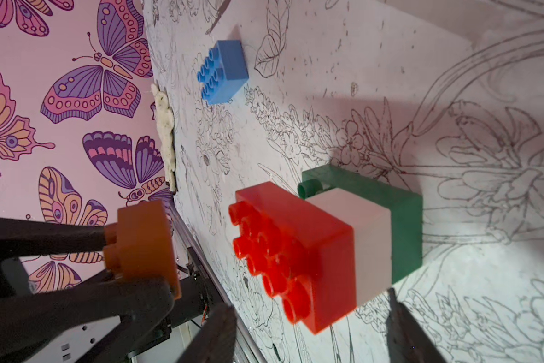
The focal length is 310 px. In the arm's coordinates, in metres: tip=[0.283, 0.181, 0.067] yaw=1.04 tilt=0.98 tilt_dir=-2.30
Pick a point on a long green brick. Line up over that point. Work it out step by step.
Long green brick: pixel (383, 199)
Spot straight below the gripper: (435, 250)
Offset right in the image ≈ -0.017 m
Offset up in the image ≈ 0.019 m
Image right, in the arm's axes = (cos(yaw), sin(yaw)) = (cos(1.04), sin(1.04)) = (0.506, 0.862)
Image up, in the arm's axes = (-sin(yaw), cos(yaw)) = (-0.862, 0.506)
Move = offset right × image right + offset up × image up = -0.017 × (0.506, 0.862) + 0.019 × (-0.862, 0.506) = (-0.025, -0.005) m
Goal = tip + move = (0.283, 0.181) + (-0.025, -0.005) = (0.258, 0.176) m
Length of the move = √((-0.025)² + (-0.005)²) = 0.025 m
Lined up before moving (within 0.02 m)? 0.025 ≥ 0.02, so no
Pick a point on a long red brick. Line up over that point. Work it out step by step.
Long red brick: pixel (305, 258)
Spot straight below the gripper: (435, 250)
Offset right in the image ≈ -0.009 m
Offset up in the image ≈ 0.014 m (measured parallel to the ground, though from here the point appears below the landing spot)
Image right, in the arm's axes = (cos(yaw), sin(yaw)) = (cos(1.04), sin(1.04)) = (0.506, 0.862)
Image up, in the arm's axes = (-sin(yaw), cos(yaw)) = (-0.862, 0.506)
Move = offset right × image right + offset up × image up = -0.009 × (0.506, 0.862) + 0.014 × (-0.862, 0.506) = (-0.017, -0.001) m
Goal = tip + move = (0.283, 0.181) + (-0.017, -0.001) = (0.266, 0.180) m
Length of the move = √((-0.017)² + (-0.001)²) = 0.017 m
Lined up before moving (within 0.02 m)? 0.017 < 0.02, so yes
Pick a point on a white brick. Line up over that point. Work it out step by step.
White brick: pixel (367, 239)
Spot straight below the gripper: (435, 250)
Offset right in the image ≈ -0.007 m
Offset up in the image ≈ 0.013 m
Image right, in the arm's axes = (cos(yaw), sin(yaw)) = (cos(1.04), sin(1.04)) = (0.506, 0.862)
Image up, in the arm's axes = (-sin(yaw), cos(yaw)) = (-0.862, 0.506)
Move = offset right × image right + offset up × image up = -0.007 × (0.506, 0.862) + 0.013 × (-0.862, 0.506) = (-0.015, 0.001) m
Goal = tip + move = (0.283, 0.181) + (-0.015, 0.001) = (0.268, 0.182) m
Length of the move = √((-0.015)² + 0.001²) = 0.015 m
Lined up before moving (within 0.02 m)? 0.015 < 0.02, so yes
